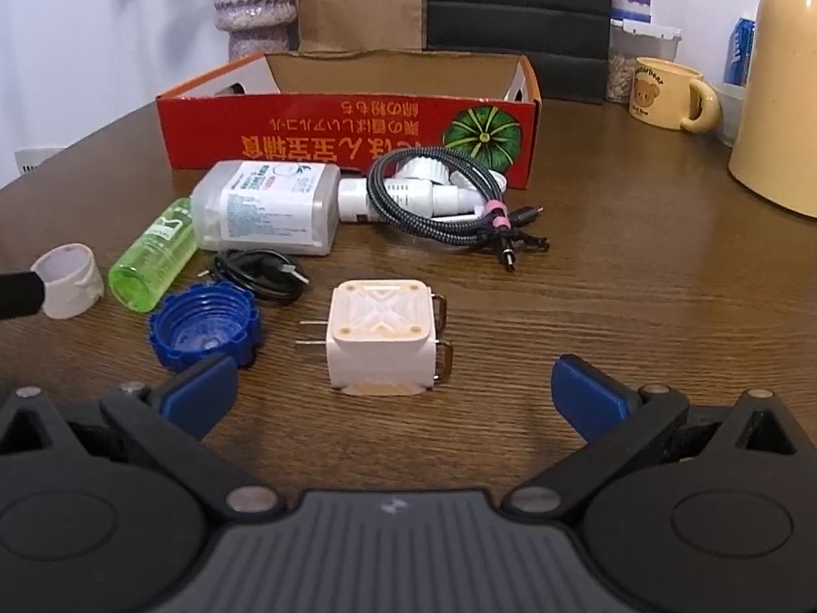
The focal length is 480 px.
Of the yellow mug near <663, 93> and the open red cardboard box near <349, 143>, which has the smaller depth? the open red cardboard box
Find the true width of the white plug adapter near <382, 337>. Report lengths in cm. 4.2 cm
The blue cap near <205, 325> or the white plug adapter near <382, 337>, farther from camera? the blue cap
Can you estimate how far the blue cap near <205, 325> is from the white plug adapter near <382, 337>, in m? 0.096 m
